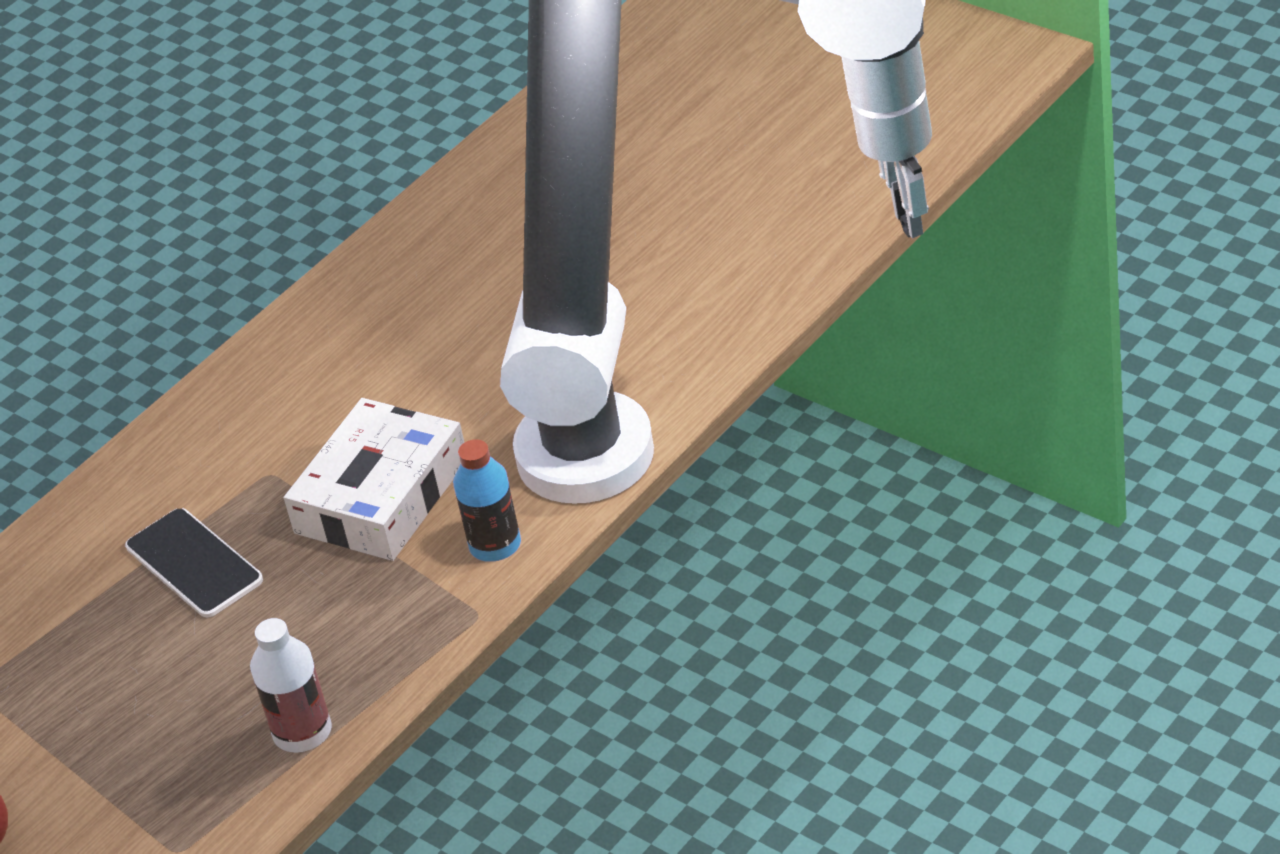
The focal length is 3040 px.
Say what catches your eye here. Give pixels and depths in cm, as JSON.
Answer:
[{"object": "box", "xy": [375, 479], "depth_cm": 310.6}, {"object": "phone", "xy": [194, 562], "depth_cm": 311.8}]

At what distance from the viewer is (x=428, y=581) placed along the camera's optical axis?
3.064 m

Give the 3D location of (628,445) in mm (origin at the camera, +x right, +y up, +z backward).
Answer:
(-12, -19, -3121)

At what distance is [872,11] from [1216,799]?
1467 mm

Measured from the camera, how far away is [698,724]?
12.958 feet

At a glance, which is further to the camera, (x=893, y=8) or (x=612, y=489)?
(x=612, y=489)

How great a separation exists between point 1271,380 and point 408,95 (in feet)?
5.153

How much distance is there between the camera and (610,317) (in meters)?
3.049

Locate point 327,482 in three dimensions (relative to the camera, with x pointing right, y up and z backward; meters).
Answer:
(-0.320, -0.057, -3.113)

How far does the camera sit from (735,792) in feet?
12.653

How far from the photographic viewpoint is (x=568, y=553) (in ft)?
10.062

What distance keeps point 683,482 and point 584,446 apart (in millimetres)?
1194

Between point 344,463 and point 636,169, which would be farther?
point 636,169

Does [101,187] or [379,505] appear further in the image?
[101,187]

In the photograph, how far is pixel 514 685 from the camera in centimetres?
404.4

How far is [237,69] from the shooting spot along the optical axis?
518.3 cm

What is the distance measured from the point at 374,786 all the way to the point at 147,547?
2.909 feet

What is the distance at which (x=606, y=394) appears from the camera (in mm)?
3019
